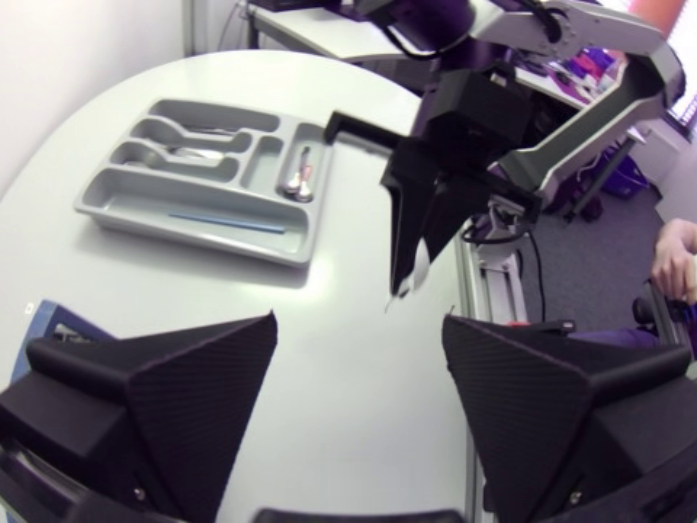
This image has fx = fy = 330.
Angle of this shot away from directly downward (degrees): 33
